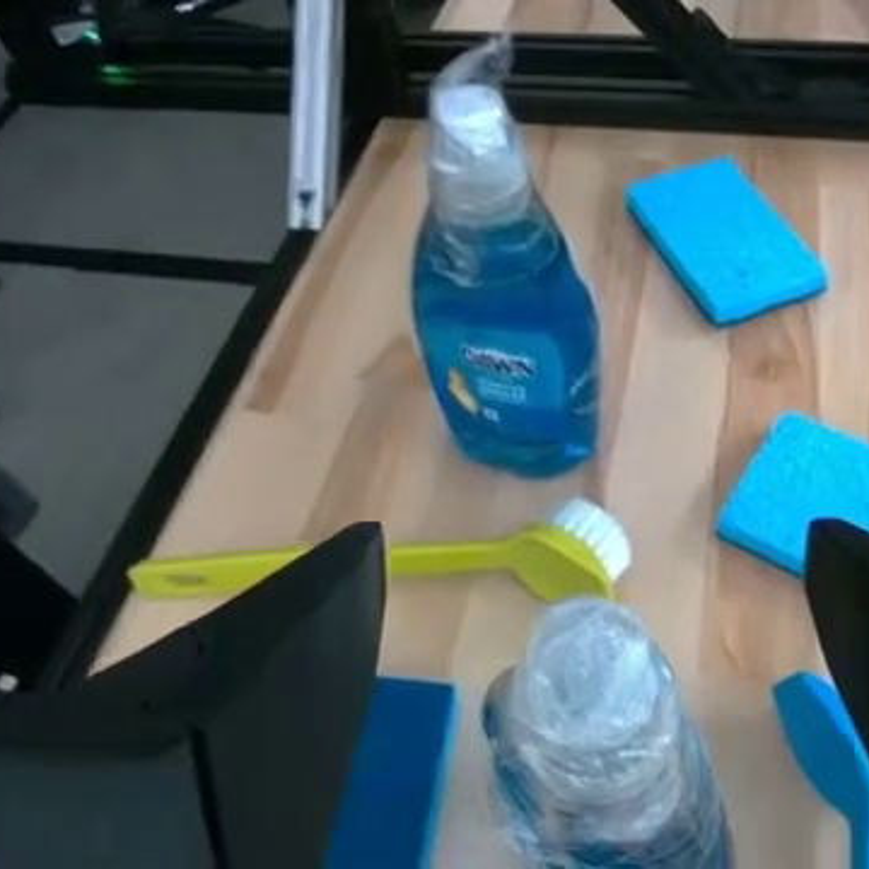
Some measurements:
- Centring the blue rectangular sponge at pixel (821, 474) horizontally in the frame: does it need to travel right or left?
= left
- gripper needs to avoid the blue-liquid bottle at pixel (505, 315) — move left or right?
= right
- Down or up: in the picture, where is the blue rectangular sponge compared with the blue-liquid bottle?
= down
